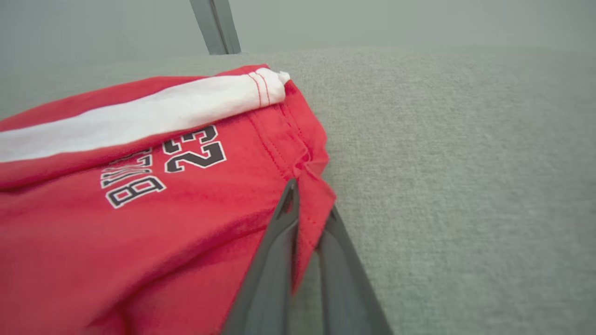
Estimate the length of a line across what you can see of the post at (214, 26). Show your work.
Actual size ≈ 7.5 cm
Edges: (200, 30), (233, 21)
Size in pixels = √((233 - 200)² + (30 - 21)²) = 34 px
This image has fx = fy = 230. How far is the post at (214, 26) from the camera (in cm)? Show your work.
Depth = focal length × actual size / size in pixels = 230 × 7.5 / 34 = 50.7 cm
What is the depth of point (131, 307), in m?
0.085
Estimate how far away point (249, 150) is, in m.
0.129
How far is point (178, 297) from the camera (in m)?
0.087
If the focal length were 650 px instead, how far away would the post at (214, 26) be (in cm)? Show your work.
Depth = focal length × actual size / size in pixels = 650 × 7.5 / 34 = 143.4 cm
